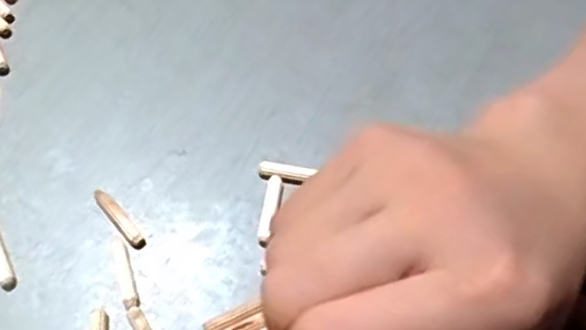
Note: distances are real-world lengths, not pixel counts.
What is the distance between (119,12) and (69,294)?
13.9 centimetres

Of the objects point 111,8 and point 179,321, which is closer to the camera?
point 179,321

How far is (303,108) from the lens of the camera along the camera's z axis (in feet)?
0.97

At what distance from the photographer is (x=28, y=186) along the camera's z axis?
0.886ft

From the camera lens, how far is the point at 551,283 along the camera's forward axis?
0.17m

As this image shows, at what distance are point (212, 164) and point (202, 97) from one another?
34mm

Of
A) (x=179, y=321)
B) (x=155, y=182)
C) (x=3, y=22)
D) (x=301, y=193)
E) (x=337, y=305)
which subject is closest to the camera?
(x=337, y=305)

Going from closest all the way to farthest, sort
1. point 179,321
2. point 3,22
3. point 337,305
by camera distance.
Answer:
1. point 337,305
2. point 179,321
3. point 3,22

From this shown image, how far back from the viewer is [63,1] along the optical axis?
316 mm

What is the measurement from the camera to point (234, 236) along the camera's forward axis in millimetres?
268

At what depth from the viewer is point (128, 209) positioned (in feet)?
0.88

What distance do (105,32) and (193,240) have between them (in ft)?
0.38

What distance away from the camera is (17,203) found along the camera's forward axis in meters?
0.27

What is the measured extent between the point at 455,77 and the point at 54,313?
0.21 m

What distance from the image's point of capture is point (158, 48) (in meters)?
0.31

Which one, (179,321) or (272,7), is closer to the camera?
(179,321)

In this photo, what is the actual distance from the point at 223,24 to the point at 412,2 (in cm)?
9.7

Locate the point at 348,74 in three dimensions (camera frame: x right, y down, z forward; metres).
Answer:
(0.026, -0.043, 0.306)

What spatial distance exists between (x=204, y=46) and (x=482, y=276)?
0.620ft

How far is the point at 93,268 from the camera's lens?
256mm

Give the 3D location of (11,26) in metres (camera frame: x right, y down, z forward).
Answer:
(-0.135, -0.066, 0.306)

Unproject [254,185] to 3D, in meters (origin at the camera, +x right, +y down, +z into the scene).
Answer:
(-0.017, 0.009, 0.279)

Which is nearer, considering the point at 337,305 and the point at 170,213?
the point at 337,305
